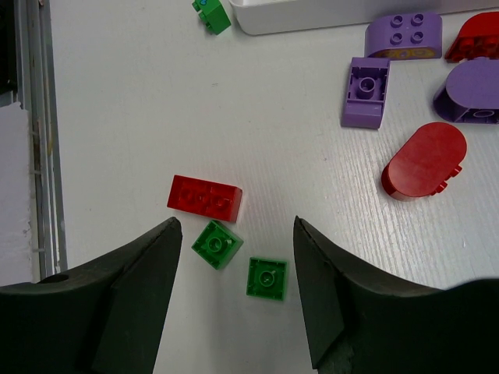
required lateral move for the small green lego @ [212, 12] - left
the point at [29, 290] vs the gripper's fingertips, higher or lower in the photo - lower
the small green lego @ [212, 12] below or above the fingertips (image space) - above
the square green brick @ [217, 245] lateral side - left
